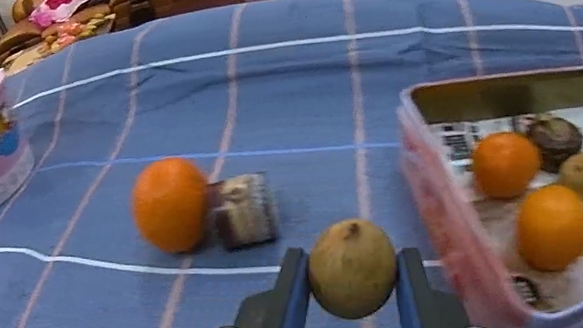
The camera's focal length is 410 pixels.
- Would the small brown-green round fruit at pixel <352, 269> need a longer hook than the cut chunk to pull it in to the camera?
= no
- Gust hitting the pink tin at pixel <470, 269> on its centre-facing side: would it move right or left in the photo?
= right
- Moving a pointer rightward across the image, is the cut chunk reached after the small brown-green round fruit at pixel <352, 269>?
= no
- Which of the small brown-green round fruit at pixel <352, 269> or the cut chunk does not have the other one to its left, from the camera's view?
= the cut chunk
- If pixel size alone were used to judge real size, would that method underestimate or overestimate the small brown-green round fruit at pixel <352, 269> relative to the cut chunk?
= overestimate
